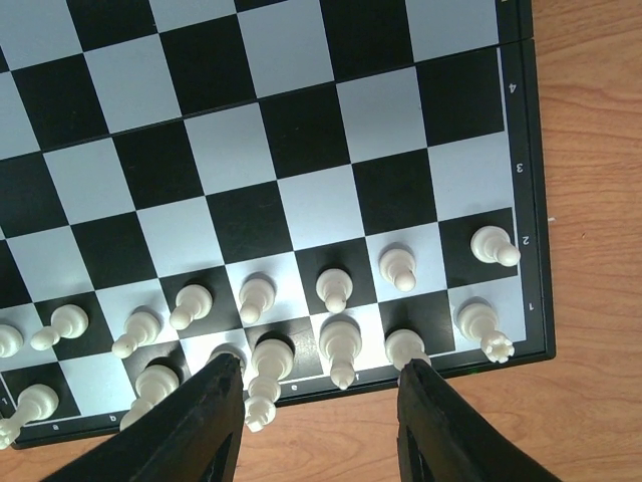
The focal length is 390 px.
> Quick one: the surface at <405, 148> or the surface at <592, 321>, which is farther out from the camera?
The surface at <592, 321>.
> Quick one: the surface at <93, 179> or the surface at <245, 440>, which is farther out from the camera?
The surface at <245, 440>.
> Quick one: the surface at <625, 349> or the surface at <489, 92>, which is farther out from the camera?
The surface at <625, 349>.
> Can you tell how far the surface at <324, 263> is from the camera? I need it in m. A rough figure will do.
0.17 meters.
